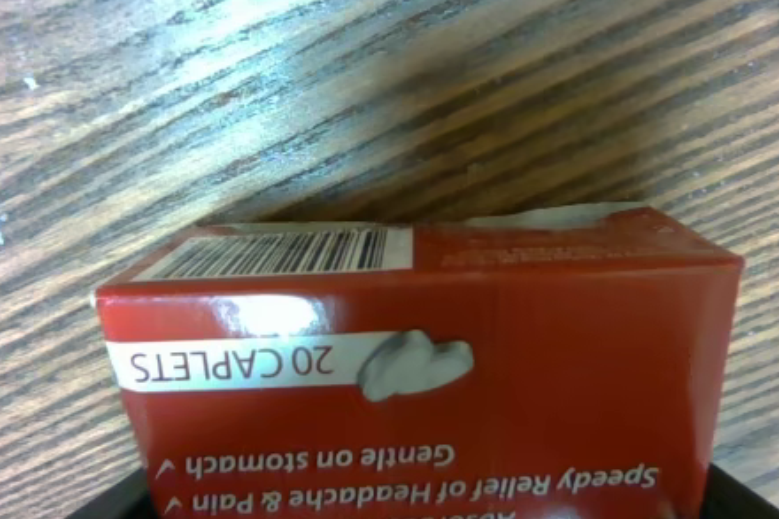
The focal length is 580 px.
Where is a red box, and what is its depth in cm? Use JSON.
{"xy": [424, 392], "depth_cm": 6.3}
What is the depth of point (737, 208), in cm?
9.0
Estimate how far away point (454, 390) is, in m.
0.06
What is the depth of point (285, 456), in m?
0.07
